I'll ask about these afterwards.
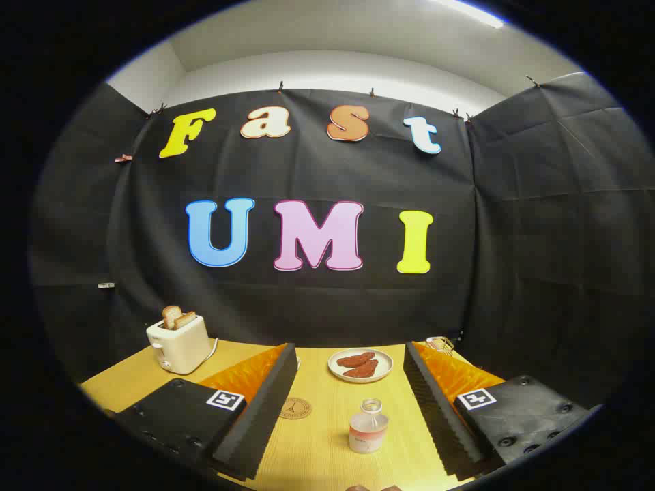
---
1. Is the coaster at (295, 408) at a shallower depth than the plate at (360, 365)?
Yes
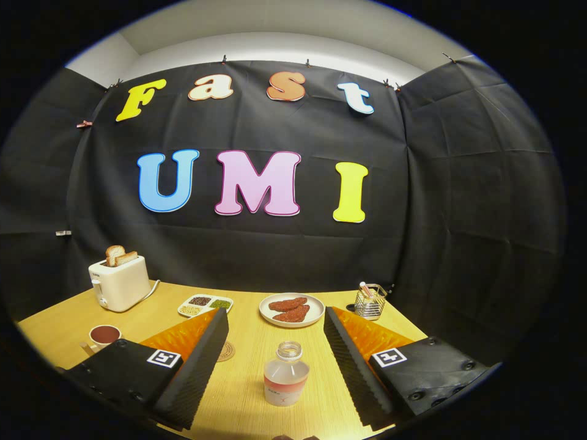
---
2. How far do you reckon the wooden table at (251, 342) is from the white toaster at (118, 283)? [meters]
0.42 m
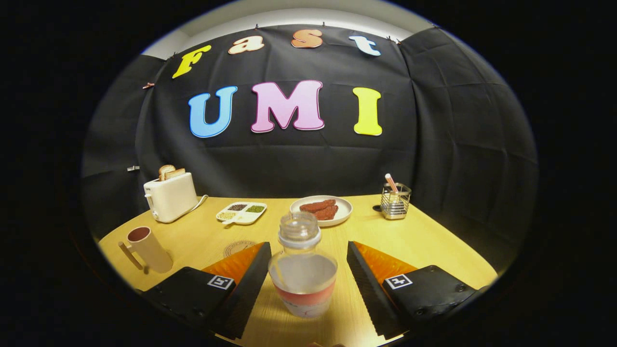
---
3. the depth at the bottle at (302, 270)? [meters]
0.11 m
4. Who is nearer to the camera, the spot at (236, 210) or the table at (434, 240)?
The table at (434, 240)
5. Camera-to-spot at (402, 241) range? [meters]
0.30 m
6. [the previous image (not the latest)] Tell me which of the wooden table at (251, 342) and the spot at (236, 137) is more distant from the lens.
The spot at (236, 137)
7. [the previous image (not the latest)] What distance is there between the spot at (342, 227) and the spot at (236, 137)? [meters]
0.65 m
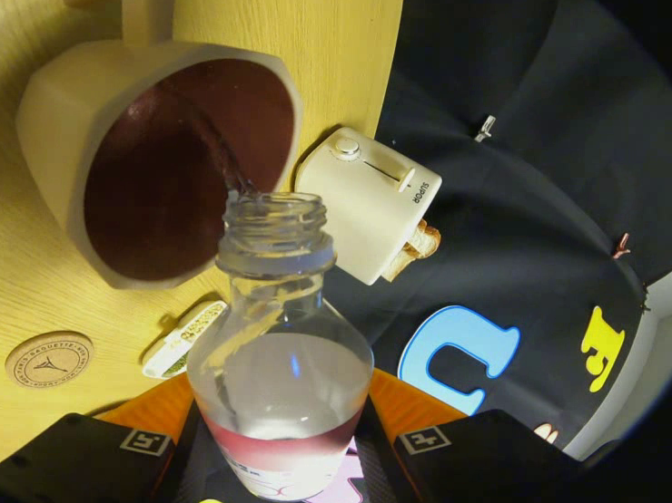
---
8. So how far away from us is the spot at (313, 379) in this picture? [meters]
0.08 m
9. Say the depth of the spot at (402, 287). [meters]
0.69 m
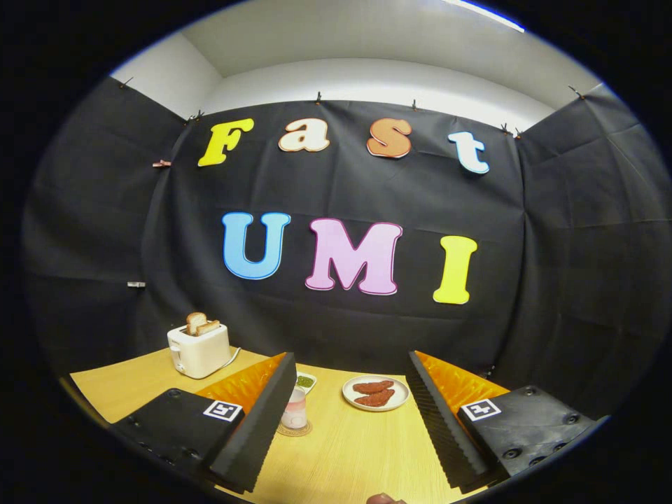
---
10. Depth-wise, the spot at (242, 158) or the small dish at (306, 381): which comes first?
The small dish at (306, 381)
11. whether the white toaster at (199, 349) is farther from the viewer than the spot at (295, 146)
No
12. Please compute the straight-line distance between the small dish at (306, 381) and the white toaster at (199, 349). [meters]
0.35 m
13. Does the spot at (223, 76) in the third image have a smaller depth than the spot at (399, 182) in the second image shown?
Yes
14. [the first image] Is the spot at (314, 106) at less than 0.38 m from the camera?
No
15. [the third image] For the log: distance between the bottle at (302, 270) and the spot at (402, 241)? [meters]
0.30 m
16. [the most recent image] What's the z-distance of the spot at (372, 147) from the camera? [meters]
0.90 m
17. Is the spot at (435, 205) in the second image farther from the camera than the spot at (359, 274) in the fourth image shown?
Yes
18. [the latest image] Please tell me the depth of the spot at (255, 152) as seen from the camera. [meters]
0.96 m
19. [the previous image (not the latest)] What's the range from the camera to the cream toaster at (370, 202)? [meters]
0.33 m
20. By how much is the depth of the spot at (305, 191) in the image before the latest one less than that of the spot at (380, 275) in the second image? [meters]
0.53 m
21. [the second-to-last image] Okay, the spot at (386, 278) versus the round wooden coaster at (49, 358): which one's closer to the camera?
The round wooden coaster at (49, 358)
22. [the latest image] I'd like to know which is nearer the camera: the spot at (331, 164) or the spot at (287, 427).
The spot at (287, 427)
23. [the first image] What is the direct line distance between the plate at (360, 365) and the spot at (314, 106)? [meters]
1.26 m
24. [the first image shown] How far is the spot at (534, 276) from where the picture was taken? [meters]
0.60 m
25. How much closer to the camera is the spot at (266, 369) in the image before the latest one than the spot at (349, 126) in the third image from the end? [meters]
0.63 m
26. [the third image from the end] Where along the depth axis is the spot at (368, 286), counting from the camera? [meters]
0.07 m
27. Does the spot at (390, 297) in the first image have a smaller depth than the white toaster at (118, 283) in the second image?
No
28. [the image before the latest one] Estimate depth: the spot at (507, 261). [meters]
0.75 m
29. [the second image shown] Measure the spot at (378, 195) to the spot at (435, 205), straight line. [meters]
0.30 m
